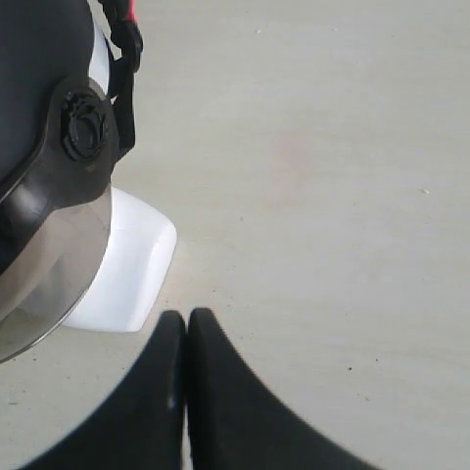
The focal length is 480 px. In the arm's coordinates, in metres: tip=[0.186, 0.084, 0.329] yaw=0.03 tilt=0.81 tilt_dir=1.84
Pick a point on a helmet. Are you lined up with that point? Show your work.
Helmet: pixel (4, 113)
Spot straight below the gripper: (269, 410)
Gap right in the picture ≈ -0.081 m
Gap up in the picture ≈ 0.097 m
Picture right, in the arm's axes = (cos(yaw), sin(yaw)) = (cos(0.03), sin(0.03)) = (1.000, 0.030)
Picture up, in the arm's axes = (-sin(yaw), cos(yaw)) = (-0.030, 1.000)
Move = gap right × picture right + gap up × picture up = -0.081 × (1.000, 0.030) + 0.097 × (-0.030, 1.000) = (-0.084, 0.095) m
Target = tip + move = (0.186, 0.084) + (-0.084, 0.095) = (0.102, 0.179) m
Length of the move = √((-0.084)² + 0.095²) = 0.127 m
Lined up (within 0.02 m)? 0.127 ≥ 0.02, so no
